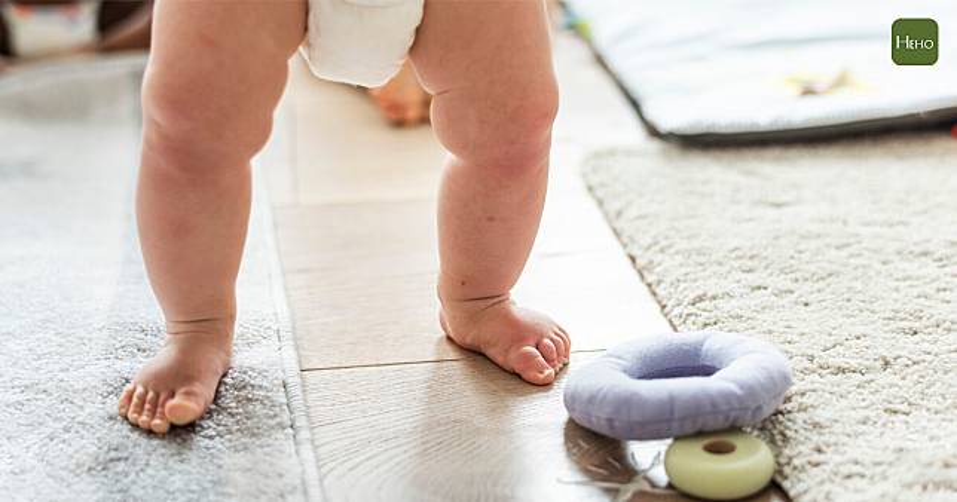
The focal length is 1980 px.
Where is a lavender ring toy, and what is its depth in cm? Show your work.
Pixel: (678, 385)
Edge pixels: (565, 400), (788, 373)
Span in the image = sqrt((788 - 565)**2 + (400 - 373)**2) = 225 px
Physical span ~ 14.8 cm
Depth = focal length * physical span / span in the image = 1980 * 14.8 / 225 = 130.2 cm
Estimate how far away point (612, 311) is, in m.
1.547
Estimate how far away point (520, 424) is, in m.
1.369
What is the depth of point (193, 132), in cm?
131.9
